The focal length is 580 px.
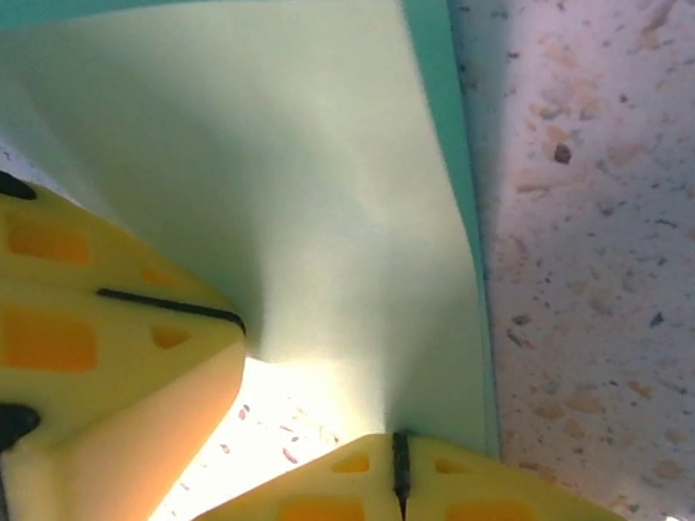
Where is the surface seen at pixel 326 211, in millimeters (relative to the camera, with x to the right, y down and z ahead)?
(-3, -7, 77)

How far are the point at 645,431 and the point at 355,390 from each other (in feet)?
0.14

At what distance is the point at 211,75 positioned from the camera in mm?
77

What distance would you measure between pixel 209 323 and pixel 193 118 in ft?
0.10

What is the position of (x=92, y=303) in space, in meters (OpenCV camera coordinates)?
(-0.031, 0.005, 0.074)

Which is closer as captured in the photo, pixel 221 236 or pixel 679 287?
pixel 679 287

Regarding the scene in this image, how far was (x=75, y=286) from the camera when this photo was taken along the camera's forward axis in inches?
2.95

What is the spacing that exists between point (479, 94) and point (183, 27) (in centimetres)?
4.1

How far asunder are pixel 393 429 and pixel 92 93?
0.226 ft

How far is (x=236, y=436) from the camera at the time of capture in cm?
11.6

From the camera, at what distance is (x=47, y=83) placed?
94 millimetres

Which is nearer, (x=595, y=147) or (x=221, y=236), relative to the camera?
(x=595, y=147)

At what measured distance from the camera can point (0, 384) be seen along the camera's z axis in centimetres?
5.7

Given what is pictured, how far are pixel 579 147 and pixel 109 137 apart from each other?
0.229 feet

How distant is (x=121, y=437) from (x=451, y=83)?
0.05m

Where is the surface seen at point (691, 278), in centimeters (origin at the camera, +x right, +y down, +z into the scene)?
(3.7, 0.2, 6.0)

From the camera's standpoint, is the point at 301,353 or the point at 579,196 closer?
the point at 579,196

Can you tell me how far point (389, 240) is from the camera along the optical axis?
74 mm

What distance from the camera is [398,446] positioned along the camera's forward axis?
84 mm

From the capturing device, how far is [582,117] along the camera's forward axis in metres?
0.06

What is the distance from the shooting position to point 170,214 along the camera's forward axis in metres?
0.09
